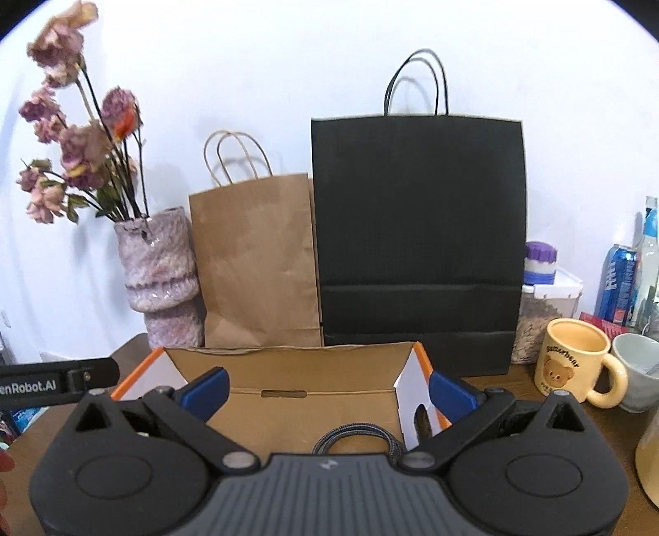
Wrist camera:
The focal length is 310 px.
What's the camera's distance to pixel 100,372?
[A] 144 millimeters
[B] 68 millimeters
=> A
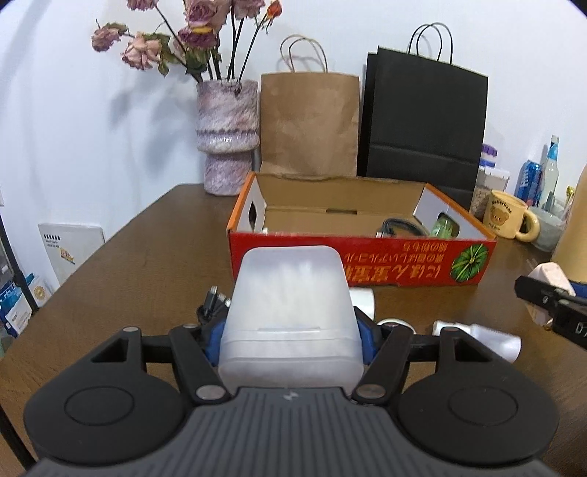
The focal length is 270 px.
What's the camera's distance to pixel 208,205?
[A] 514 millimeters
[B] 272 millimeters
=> A
